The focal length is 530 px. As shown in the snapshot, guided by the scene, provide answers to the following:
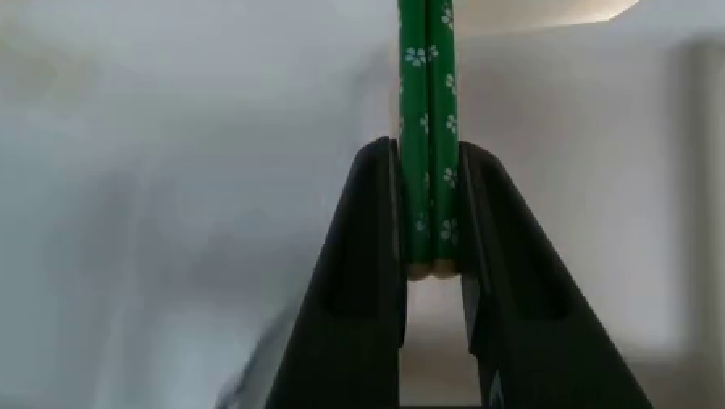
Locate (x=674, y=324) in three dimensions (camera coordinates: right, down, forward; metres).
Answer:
(0.336, 0.129, 0.557)

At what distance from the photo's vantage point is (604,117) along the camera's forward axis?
0.607 m

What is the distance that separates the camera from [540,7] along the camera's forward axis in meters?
0.465

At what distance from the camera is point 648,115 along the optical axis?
59.1cm

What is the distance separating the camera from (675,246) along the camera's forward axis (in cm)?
57.1

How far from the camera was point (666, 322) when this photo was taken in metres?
0.559

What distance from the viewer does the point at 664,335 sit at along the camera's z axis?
56.0 centimetres

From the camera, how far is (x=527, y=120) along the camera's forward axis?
0.631 meters

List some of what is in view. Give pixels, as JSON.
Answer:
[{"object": "chopsticks", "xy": [425, 91]}]

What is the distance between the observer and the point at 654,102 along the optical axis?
0.590 m

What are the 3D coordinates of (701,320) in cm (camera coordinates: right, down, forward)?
(36.5, 12.5, 55.4)
